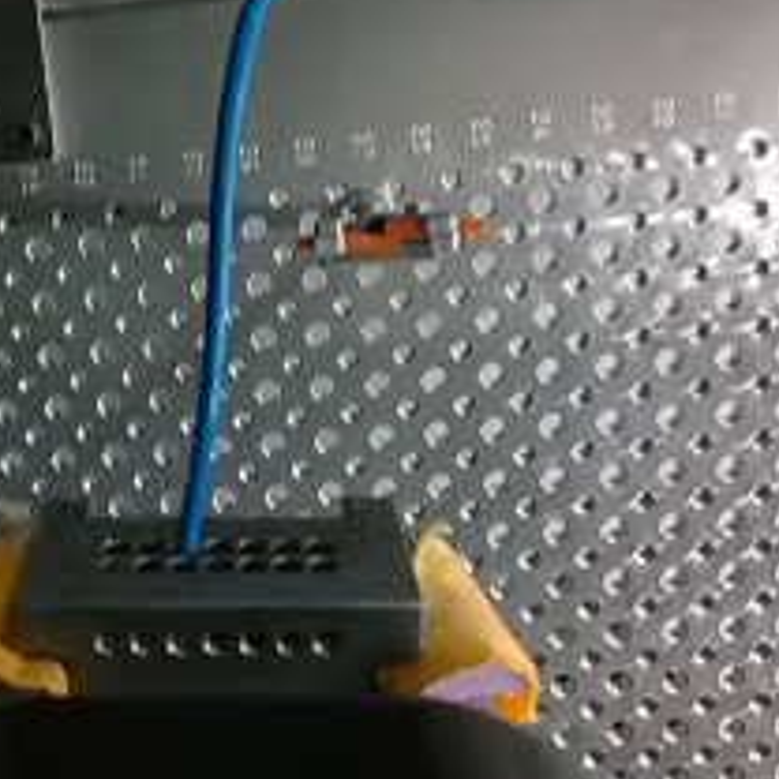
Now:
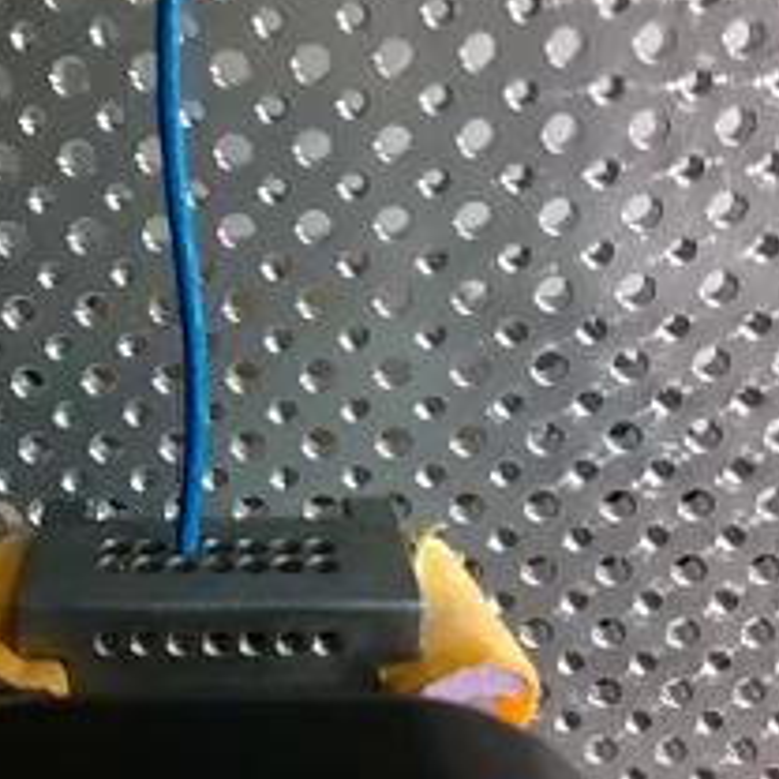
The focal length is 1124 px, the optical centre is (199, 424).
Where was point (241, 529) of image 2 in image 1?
on the gripper
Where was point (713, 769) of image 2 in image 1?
out of view
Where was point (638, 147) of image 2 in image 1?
[610, 594]
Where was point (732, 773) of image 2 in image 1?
out of view
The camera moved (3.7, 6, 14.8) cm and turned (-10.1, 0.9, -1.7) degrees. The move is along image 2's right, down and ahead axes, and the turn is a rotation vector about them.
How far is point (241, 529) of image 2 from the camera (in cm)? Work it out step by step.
In image 1: it moves with the camera, so can't triangulate
Depth by eye ≈ 12.6 cm
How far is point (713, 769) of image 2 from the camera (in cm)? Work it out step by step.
In image 1: out of view, so can't triangulate
Depth by eye ≈ 33.6 cm
